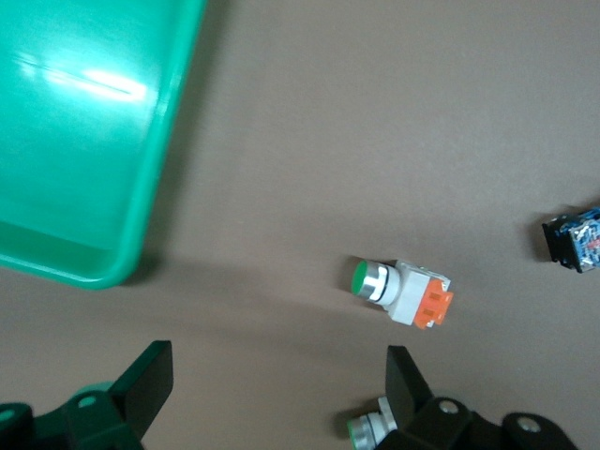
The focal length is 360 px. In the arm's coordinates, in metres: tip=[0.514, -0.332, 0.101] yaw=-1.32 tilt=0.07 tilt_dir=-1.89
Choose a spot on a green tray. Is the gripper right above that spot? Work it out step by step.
Green tray: pixel (92, 70)
Spot straight below the gripper: (280, 296)
Offset right in the image: about -0.117 m
Offset up in the image: about 0.157 m
Image right, in the arm's axes = (cos(yaw), sin(yaw)) = (cos(-1.32), sin(-1.32)) = (0.248, -0.969)
Image up, in the arm's axes = (-sin(yaw), cos(yaw)) = (0.969, 0.248)
Move = offset right * image right + offset up * image up = -0.117 * (0.248, -0.969) + 0.157 * (0.969, 0.248) = (0.123, 0.152) m
Goal = tip + move = (0.514, -0.332) + (0.123, 0.152) = (0.637, -0.180) m
Distance to move = sqrt(0.123^2 + 0.152^2) = 0.196 m
Lined up (within 0.02 m)? 0.196 >= 0.02, so no
